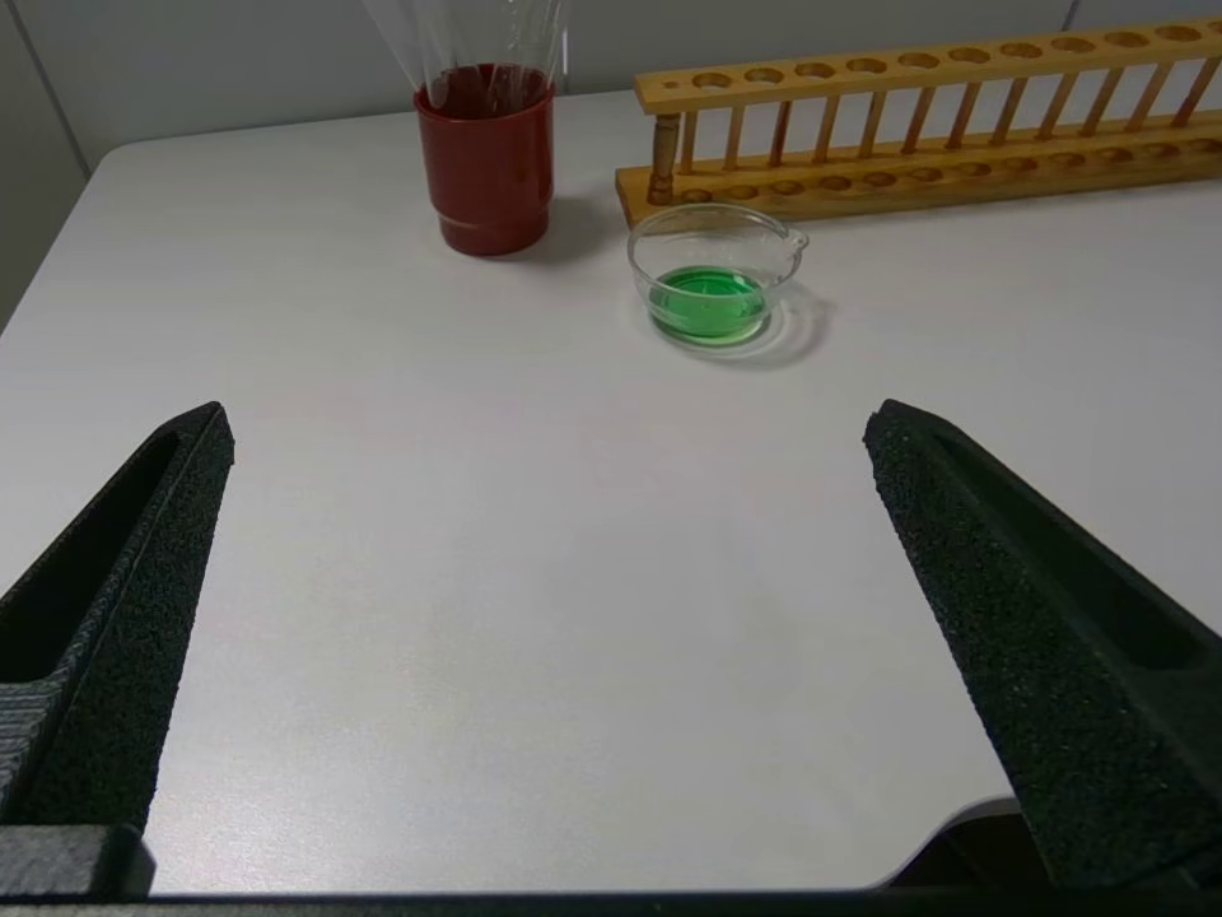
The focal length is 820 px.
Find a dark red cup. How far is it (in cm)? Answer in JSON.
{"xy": [489, 148], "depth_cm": 45.1}
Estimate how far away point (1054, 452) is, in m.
0.359
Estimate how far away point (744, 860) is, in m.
0.257
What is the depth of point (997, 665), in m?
0.091
